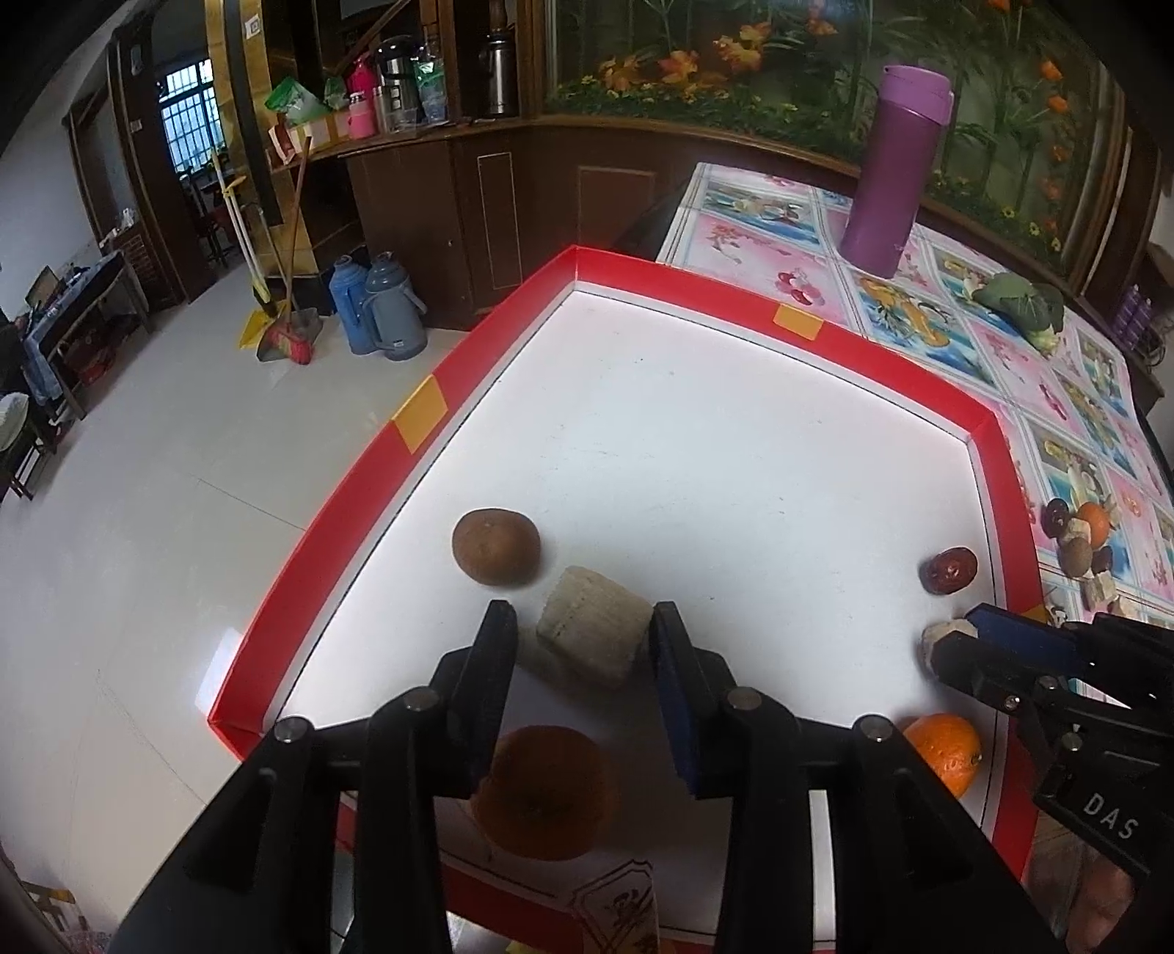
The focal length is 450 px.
- How broad is the brown round fruit at <495, 546>?
- 26 mm
- What's the minimum gripper opening that fits around the beige cut chunk at <593, 634>?
- 27 mm
- Guess how far the orange at <543, 791> is from the lens.
- 80 mm
- Could you tell me how far apart the red date at <949, 572> and the purple flask at <897, 169> really are?
- 349 mm
